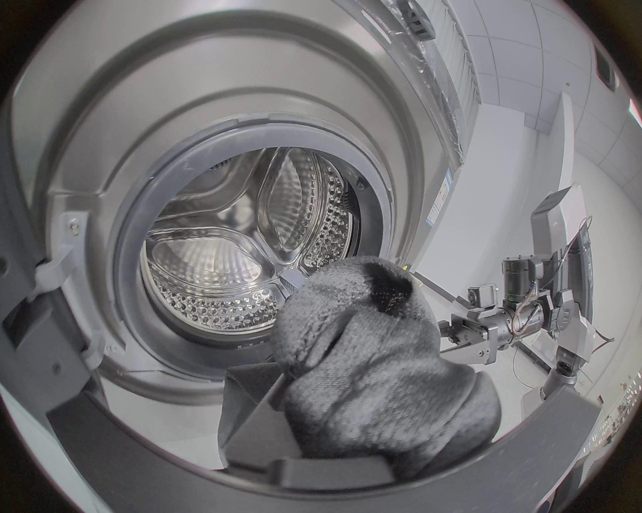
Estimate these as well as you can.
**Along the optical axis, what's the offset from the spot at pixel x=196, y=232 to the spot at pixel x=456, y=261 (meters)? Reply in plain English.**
Along the optical axis, the spot at pixel x=456, y=261 lies beyond the spot at pixel x=196, y=232 by 1.569 metres.

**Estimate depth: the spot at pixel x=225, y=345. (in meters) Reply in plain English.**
Measured from the camera, the spot at pixel x=225, y=345 is 0.229 metres away.

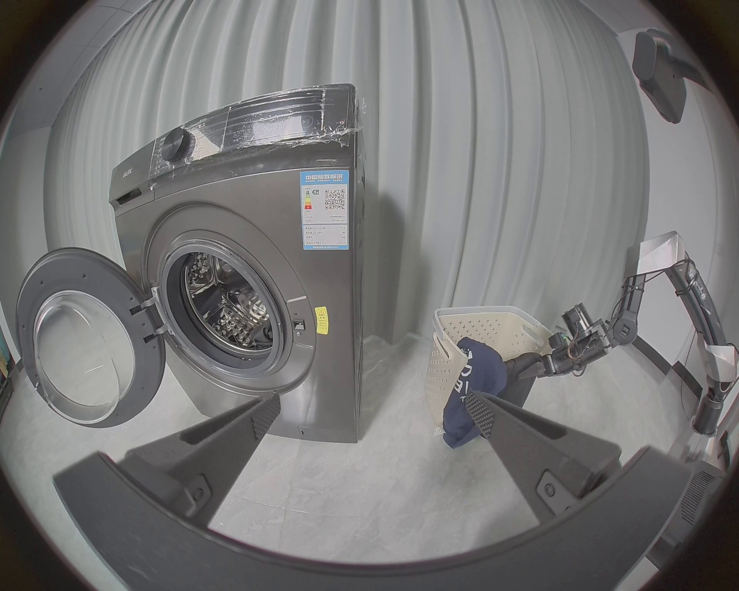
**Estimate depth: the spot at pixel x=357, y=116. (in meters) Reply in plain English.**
Measured from the camera, the spot at pixel x=357, y=116 is 0.212 metres away.

